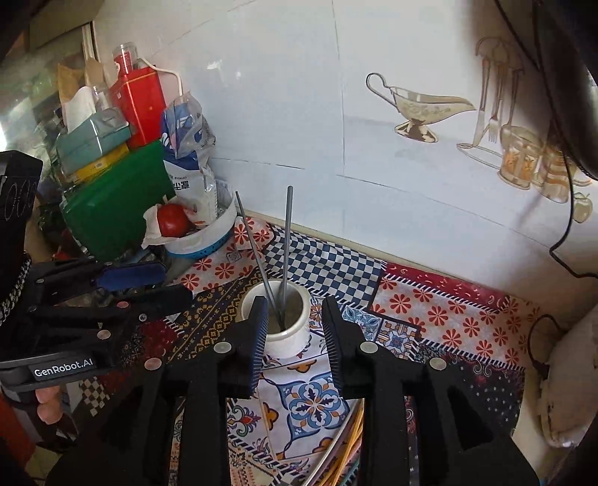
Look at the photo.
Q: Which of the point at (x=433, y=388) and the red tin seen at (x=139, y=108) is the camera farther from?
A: The red tin seen at (x=139, y=108) is deeper.
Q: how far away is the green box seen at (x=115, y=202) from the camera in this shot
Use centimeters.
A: Roughly 39.0 cm.
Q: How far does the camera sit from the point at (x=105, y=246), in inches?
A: The depth is 15.5 in.
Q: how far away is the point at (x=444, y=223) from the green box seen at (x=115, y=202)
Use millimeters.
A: Around 620 mm, point to point.
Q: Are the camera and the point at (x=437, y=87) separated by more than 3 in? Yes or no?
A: Yes.
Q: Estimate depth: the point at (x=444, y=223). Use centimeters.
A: Maybe 28.1 cm.
